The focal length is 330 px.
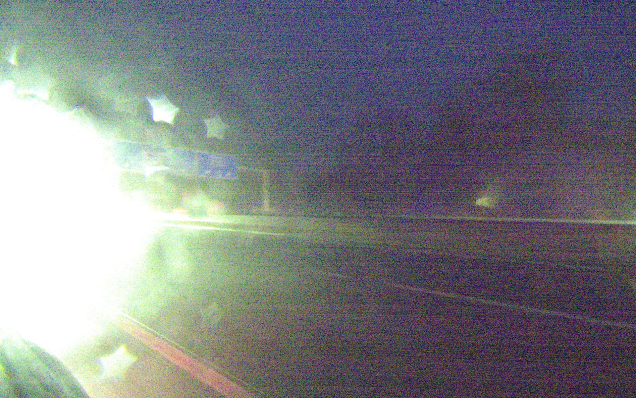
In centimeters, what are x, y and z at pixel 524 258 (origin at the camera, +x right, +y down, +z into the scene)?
(526, 146, 824)

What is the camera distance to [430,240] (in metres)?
10.2

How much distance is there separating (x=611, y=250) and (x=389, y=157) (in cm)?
4153

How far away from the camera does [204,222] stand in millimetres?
18833

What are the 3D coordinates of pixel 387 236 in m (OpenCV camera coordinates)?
(2.51, 1.27, 11.19)

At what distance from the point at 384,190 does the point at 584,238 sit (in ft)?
136

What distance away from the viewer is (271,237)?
13682mm

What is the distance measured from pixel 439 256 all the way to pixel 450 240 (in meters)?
0.96

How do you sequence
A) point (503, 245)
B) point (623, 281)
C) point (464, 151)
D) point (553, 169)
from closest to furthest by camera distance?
point (623, 281), point (503, 245), point (553, 169), point (464, 151)

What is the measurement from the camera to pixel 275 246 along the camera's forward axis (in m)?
11.0

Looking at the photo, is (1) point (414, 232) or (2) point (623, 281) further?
(1) point (414, 232)

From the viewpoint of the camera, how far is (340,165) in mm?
75639

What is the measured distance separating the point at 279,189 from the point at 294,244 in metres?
55.3

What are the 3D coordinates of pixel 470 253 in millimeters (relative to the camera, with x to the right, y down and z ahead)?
(4365, 1503, 9143)

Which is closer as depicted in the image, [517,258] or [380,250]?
[517,258]

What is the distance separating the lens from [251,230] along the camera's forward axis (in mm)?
15770

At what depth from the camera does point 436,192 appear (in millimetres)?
54730

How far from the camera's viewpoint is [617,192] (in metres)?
41.0

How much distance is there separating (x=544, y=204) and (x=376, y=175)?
22335 millimetres

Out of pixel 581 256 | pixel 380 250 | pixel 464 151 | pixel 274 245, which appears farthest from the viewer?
pixel 464 151

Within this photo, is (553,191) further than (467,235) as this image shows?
Yes

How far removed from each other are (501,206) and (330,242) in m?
37.3

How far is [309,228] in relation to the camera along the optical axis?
13574mm
